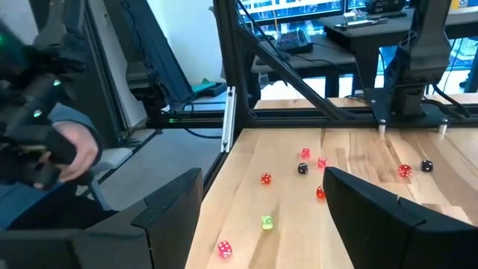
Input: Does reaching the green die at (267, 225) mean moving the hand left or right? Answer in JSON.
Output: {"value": "right"}
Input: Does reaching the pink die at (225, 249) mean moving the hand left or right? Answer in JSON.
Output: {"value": "left"}
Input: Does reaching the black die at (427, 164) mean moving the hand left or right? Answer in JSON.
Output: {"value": "right"}
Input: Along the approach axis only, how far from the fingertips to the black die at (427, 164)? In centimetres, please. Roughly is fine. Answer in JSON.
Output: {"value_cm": 24}
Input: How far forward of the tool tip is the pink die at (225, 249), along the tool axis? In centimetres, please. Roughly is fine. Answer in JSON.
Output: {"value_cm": 13}
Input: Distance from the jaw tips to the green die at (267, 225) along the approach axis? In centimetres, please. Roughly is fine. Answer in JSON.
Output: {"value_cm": 16}
